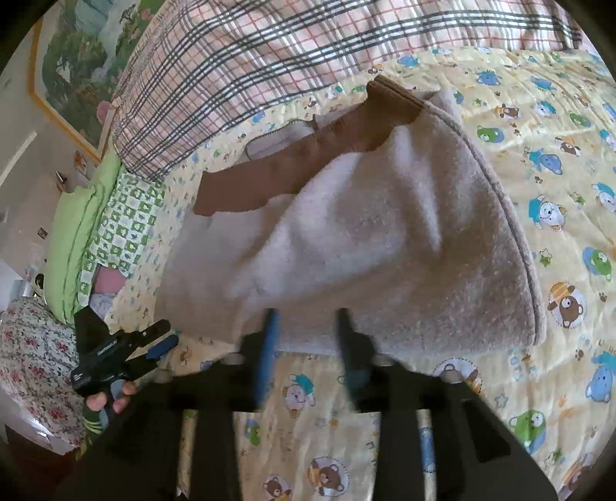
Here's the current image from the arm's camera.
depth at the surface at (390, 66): 10.5 in
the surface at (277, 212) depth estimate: 10.5 in
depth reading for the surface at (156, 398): 2.2 in
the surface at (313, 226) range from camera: 8.0 in
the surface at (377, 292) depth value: 6.2 in
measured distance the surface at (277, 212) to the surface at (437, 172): 6.9 in
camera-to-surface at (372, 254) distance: 6.7 in
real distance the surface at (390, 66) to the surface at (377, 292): 13.7 in
